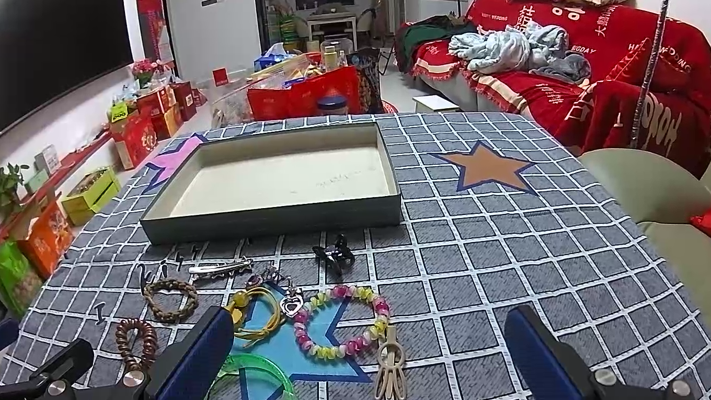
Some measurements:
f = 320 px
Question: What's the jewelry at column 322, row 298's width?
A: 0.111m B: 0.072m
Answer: B

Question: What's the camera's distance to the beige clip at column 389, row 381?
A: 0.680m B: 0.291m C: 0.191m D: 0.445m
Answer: C

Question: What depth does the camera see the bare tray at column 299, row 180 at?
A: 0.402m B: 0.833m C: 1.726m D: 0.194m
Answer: A

